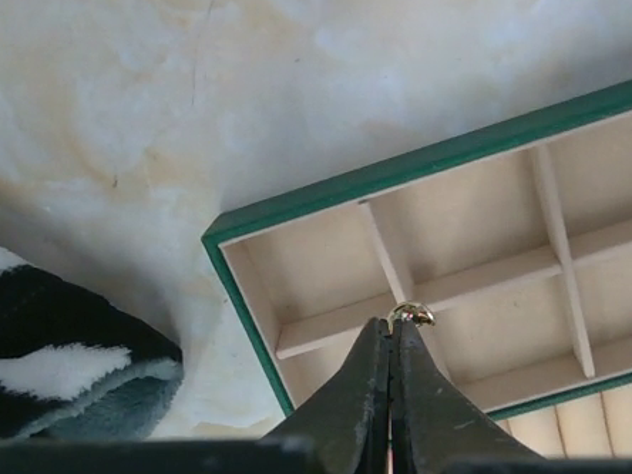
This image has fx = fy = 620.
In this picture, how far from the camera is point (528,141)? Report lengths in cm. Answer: 16.5
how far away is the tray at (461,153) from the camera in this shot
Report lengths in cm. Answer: 16.9
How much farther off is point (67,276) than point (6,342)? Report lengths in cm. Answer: 3.4
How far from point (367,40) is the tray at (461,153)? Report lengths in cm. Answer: 4.5
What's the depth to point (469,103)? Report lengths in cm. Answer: 18.4
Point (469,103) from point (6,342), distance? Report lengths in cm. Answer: 15.1
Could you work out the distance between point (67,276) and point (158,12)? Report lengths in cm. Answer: 9.3
